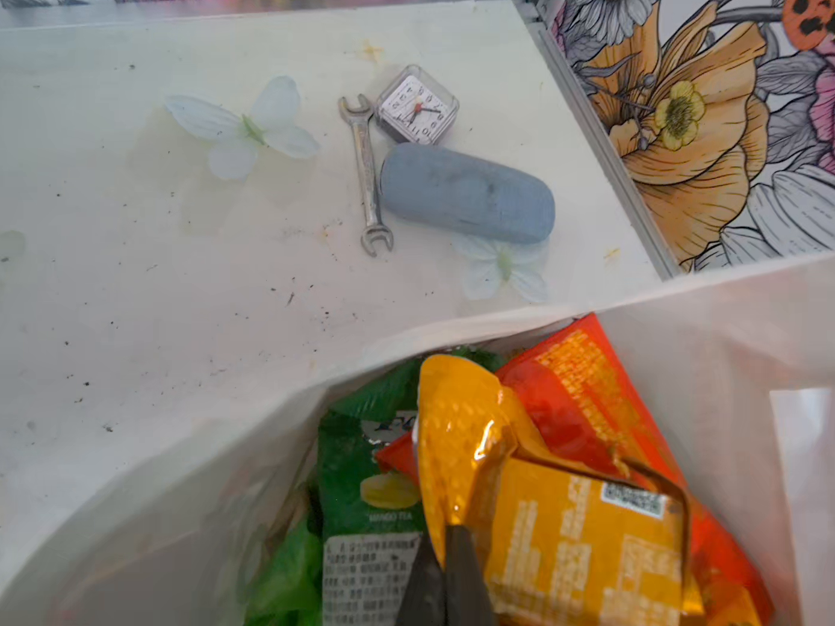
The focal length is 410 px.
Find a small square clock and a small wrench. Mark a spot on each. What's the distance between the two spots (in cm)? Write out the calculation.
Small square clock: pixel (419, 106), depth ≈ 36.7 cm
Small wrench: pixel (378, 232), depth ≈ 34.5 cm
Offset in the image plane ≈ 11.6 cm
Depth offset = 36.7 - 34.5 = 2.2 cm
Straight-line distance = √(offset in the image plane² + depth offset²) = √(11.6² + 2.2²) = 11.8 cm
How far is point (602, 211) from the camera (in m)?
0.431
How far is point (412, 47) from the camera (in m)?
0.421
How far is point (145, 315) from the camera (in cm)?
27.8
